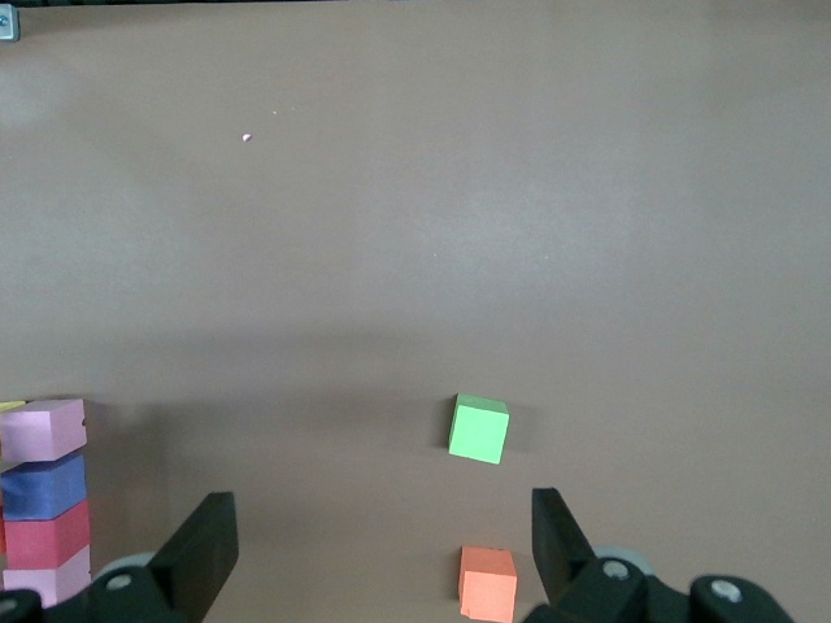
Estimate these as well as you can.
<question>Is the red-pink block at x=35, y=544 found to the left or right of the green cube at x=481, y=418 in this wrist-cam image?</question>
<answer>Left.</answer>
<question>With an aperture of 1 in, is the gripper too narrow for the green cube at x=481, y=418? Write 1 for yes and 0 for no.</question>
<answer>1</answer>
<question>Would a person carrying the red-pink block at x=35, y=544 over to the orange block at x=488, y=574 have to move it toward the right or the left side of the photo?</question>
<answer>Right.</answer>
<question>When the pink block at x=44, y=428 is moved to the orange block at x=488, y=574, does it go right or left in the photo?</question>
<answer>Right.</answer>
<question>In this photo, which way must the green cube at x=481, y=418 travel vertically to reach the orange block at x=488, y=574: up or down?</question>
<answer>Down.</answer>
